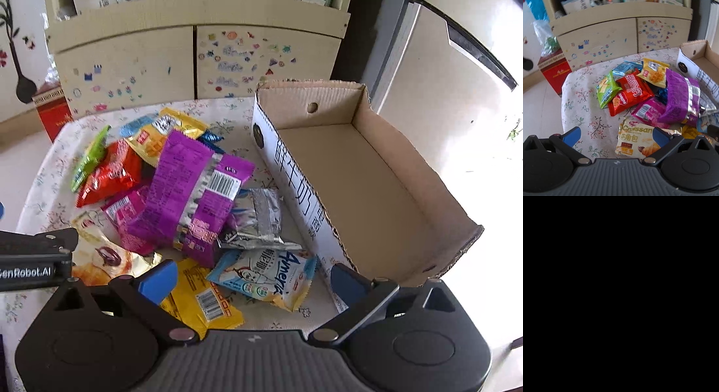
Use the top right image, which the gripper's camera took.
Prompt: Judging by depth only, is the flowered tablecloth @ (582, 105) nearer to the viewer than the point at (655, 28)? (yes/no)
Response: Yes

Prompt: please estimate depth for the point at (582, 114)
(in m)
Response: 0.264 m

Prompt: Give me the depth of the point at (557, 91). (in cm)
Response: 64.4 cm

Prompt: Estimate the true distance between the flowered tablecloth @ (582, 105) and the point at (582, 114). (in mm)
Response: 26 mm

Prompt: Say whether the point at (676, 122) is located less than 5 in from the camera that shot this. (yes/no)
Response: No

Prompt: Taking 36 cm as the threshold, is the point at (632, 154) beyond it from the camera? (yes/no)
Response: No

